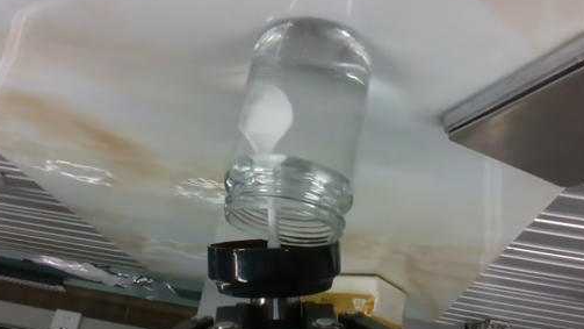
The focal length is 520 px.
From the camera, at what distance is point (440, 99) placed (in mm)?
311

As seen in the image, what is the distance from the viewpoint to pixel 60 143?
472 millimetres

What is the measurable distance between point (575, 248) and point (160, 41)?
1.360 ft

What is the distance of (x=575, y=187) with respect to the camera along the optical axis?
1.265ft

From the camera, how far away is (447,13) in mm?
248

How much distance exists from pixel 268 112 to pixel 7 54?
0.210 m

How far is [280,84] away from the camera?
252 mm

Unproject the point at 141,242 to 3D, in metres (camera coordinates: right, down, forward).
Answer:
(-0.218, 0.113, 0.756)

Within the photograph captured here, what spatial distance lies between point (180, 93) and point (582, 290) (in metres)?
0.510

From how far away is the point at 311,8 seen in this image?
25.9 cm

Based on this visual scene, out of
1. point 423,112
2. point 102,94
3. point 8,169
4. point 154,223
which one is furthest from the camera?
point 154,223

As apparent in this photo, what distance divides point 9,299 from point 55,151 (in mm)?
1544

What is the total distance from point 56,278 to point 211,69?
1485mm

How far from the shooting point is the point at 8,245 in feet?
3.061

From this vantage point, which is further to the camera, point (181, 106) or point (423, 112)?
point (181, 106)

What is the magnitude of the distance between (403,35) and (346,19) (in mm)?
30

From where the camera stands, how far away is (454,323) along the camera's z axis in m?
0.885

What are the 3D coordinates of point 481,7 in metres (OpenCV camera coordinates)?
(0.086, -0.071, 0.241)

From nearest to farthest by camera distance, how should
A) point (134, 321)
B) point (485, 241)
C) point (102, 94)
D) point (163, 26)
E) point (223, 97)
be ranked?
1. point (163, 26)
2. point (223, 97)
3. point (102, 94)
4. point (485, 241)
5. point (134, 321)

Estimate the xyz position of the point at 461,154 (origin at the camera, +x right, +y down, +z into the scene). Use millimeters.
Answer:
(117, -7, 366)

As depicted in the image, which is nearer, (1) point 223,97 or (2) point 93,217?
(1) point 223,97

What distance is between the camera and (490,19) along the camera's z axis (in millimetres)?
246

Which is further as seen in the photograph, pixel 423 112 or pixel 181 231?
pixel 181 231
